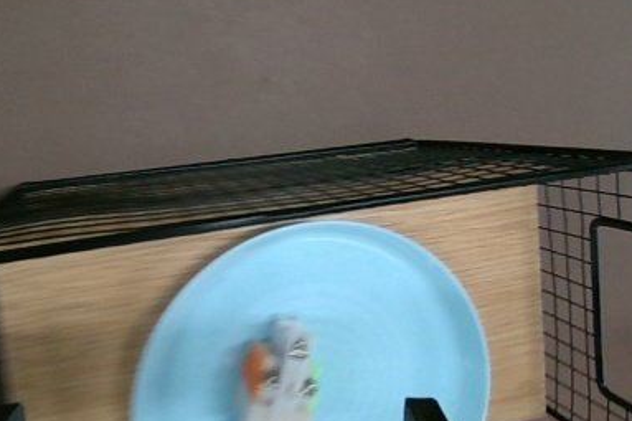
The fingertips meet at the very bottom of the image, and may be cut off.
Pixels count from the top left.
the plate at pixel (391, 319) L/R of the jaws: Right
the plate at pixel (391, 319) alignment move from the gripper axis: 0.081 m right; 0.031 m down
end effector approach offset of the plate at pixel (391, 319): 0.176 m
